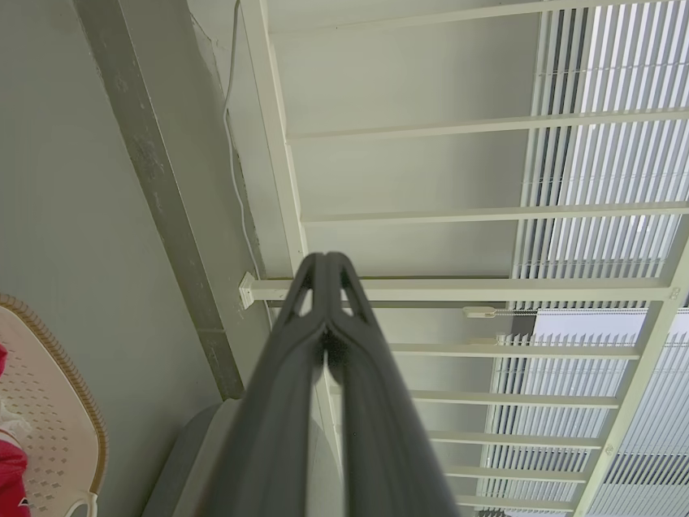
Q: Of the two, the spot at pixel (x=149, y=436) and the spot at pixel (x=573, y=332), which one is farther back?
A: spot at pixel (x=573, y=332)
Q: Taking the spot at pixel (x=48, y=88) as the reference, how far behind it is the spot at pixel (x=482, y=41) in depth (mm)? Number only.
A: 364
Q: How far is the spot at pixel (x=183, y=297) from where the picture was taken (mm)? Number only.
A: 848
Q: Find the distance between the spot at pixel (x=400, y=84) and the camera. Report lengths in mm. Number only.
A: 929
Q: distance from the spot at pixel (x=183, y=297) to the spot at pixel (x=176, y=311) (mm)? Number only.
A: 39
Q: how far away is the spot at pixel (x=149, y=436) from the spot at pixel (x=482, y=41)
Report lengths in mm. Number only.
A: 1056
Q: Estimate how far from the lens the spot at pixel (x=176, y=311) is. Report lengths in mm. Number only.
A: 822
Q: Could you tell me how far apart the spot at pixel (x=48, y=88) and the spot at pixel (x=573, y=332) really are (mm)? Number only.
A: 1234
